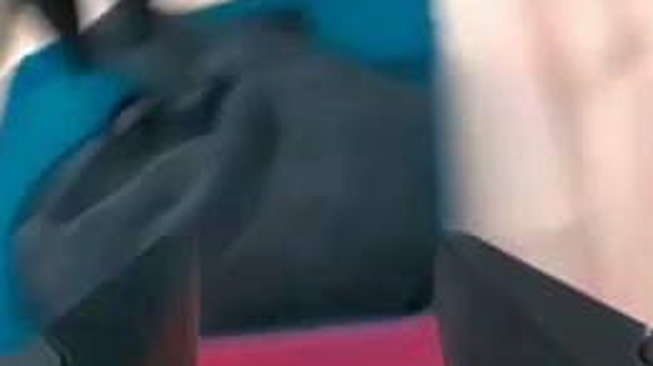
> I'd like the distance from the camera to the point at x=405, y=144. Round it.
I'd estimate 14 in.
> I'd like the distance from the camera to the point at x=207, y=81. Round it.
I'd estimate 14 in.
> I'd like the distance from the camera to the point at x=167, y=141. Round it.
I'd estimate 14 in.
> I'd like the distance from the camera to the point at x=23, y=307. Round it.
I'd estimate 16 in.
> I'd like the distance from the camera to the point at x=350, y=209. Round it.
I'd estimate 13 in.
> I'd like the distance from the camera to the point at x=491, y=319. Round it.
I'd estimate 4 in.
